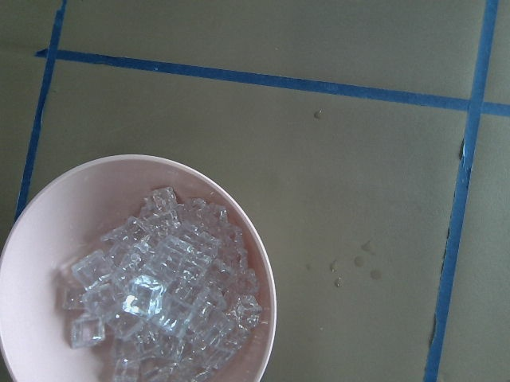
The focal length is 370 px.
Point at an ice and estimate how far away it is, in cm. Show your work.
Location: (88, 329)
Edge pixels: (85, 313), (88, 346)
Size in the image = sqrt((88 - 85)^2 + (346 - 313)^2) = 33 px
Physical size ≈ 2.8 cm
Distance = focal length * physical size / size in the image = 370 * 2.8 / 33 = 31.4 cm
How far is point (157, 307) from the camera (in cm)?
28.7
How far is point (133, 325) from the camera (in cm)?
30.2
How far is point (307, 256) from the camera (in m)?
0.33
